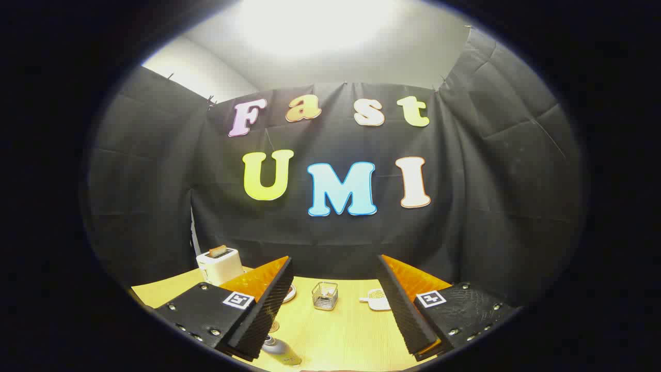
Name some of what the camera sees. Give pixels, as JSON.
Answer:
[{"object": "wooden table", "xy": [341, 336]}]

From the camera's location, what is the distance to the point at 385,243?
772 mm

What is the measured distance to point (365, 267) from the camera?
0.767 metres

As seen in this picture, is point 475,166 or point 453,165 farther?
point 453,165

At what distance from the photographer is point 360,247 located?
783 mm

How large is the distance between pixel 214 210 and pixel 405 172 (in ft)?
3.805

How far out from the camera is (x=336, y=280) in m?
0.696

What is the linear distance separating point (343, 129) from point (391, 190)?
45.3 cm

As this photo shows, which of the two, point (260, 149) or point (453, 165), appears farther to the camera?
point (260, 149)

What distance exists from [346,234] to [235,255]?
54.6 centimetres

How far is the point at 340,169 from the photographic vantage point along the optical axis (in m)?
0.840

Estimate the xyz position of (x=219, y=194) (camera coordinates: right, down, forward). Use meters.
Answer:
(-0.726, 0.013, 0.891)

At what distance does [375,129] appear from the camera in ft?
2.793

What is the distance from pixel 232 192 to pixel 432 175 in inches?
44.62

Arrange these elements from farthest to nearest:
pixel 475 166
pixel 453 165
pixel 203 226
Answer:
pixel 203 226, pixel 453 165, pixel 475 166

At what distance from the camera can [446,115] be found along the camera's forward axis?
0.769 metres

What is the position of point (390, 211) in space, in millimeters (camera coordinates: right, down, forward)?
(271, 105, 789)

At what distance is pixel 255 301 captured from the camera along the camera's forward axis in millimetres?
67
